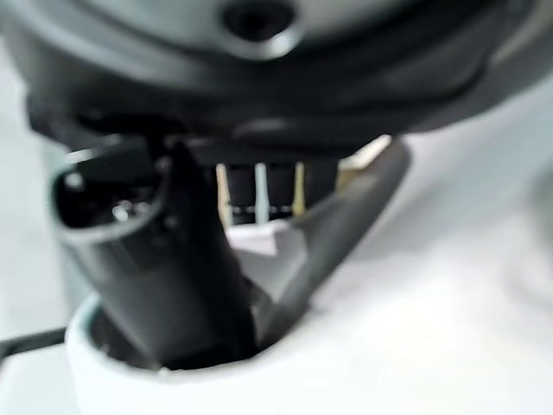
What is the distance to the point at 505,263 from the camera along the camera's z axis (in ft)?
0.278

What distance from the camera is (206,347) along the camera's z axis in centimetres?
8.1

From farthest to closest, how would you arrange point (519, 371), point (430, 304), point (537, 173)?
1. point (537, 173)
2. point (430, 304)
3. point (519, 371)

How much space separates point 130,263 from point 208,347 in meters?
0.040

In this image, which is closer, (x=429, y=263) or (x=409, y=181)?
(x=429, y=263)

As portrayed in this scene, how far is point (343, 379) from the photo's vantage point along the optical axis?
0.221ft

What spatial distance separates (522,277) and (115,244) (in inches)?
4.50

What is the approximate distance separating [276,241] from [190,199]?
5.6 centimetres

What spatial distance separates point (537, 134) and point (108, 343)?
0.198 meters

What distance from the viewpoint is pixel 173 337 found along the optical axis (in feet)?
0.246

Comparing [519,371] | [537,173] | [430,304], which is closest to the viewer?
[519,371]

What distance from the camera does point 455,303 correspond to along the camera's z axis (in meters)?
0.079

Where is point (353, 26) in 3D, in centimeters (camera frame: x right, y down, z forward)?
(1.3, -3.1, 4.2)

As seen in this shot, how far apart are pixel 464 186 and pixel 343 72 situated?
0.098 meters

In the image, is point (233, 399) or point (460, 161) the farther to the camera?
point (460, 161)

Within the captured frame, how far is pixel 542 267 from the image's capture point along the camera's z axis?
0.263ft

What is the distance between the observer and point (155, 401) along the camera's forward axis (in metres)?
0.067

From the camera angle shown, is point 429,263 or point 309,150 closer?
point 309,150

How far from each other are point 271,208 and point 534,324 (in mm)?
113

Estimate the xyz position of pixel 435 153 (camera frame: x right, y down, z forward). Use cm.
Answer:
(8.2, -3.2, 13.1)

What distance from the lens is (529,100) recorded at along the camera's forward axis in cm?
13.1

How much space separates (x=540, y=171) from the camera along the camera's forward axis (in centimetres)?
10.9

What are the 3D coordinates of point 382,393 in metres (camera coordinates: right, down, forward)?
(0.027, 0.044, 0.064)
